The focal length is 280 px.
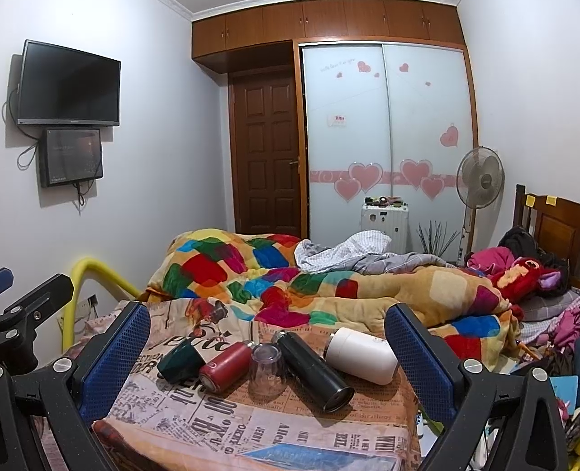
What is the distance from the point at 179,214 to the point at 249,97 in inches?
62.31

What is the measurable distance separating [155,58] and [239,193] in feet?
5.91

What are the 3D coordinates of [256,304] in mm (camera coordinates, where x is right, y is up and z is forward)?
(-119, -249, 982)

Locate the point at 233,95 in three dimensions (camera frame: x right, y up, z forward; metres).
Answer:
(-0.623, 1.610, 2.892)

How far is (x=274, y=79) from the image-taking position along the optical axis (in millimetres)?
2752

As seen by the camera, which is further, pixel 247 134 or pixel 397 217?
pixel 247 134

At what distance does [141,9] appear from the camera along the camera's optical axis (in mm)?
1394

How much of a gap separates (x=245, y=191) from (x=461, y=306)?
8.990 ft

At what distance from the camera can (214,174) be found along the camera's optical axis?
291.7 cm

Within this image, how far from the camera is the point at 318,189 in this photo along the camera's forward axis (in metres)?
2.37

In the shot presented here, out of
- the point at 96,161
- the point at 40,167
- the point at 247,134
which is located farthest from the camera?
the point at 247,134

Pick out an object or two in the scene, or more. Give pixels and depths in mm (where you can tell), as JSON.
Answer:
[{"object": "red flask", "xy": [226, 366], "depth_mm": 464}, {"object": "black flask", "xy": [314, 371], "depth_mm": 442}, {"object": "clear glass cup", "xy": [268, 370]}, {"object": "newspaper-print bed cover", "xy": [255, 431], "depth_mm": 376}, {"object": "dark green cup", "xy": [182, 362], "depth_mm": 471}, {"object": "white bottle", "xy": [362, 355], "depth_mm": 458}]

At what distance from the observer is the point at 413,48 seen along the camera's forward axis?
72.23 inches

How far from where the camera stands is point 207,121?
2.69 metres

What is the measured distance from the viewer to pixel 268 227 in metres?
3.21

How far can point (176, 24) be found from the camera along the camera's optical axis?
187.2 centimetres

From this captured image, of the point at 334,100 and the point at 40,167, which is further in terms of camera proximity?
the point at 334,100

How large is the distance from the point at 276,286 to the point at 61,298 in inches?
36.36
